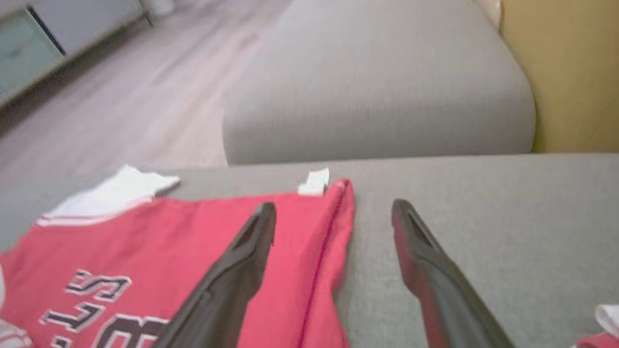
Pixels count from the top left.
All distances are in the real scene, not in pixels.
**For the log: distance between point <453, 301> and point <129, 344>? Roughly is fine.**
approx. 25cm

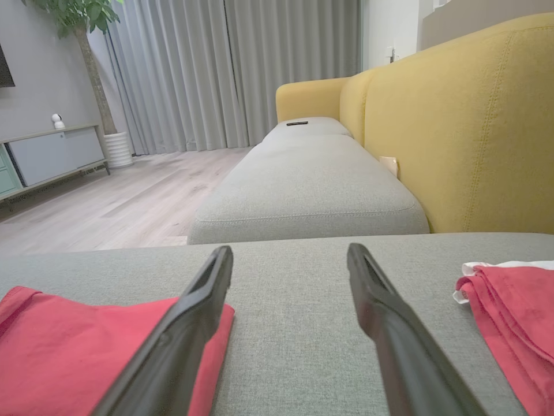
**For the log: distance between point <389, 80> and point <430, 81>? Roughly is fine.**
approx. 45cm

